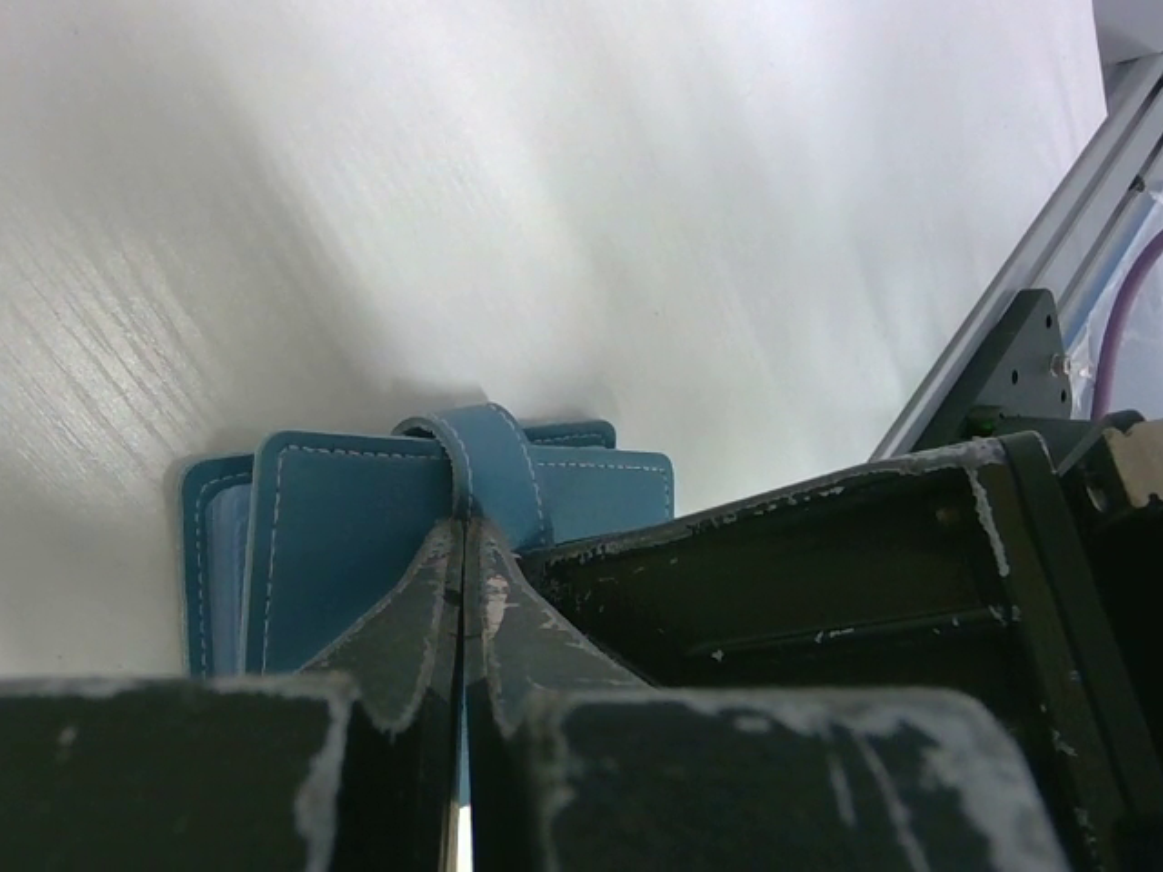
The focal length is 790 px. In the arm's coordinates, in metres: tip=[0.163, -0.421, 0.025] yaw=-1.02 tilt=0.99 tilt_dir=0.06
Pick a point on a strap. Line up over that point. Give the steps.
Strap: at (497, 489)
Where the gripper would land: (412, 523)
Error right in the picture ~ 0.001 m
Error up in the picture ~ 0.010 m
Picture right, in the arm's axes = (cos(yaw), sin(yaw)) = (cos(-1.02), sin(-1.02)) = (0.523, -0.852)
Picture up, in the arm's axes = (-sin(yaw), cos(yaw)) = (0.852, 0.523)
Move = error right * picture right + error up * picture up = 0.001 * (0.523, -0.852) + 0.010 * (0.852, 0.523) = (0.009, 0.004) m
Target = tip + move = (0.163, -0.421) + (0.009, 0.004) = (0.172, -0.417) m
Length of the move = sqrt(0.009**2 + 0.004**2) = 0.010 m
Lined up already (within 0.02 m)? 0.010 < 0.02, so yes
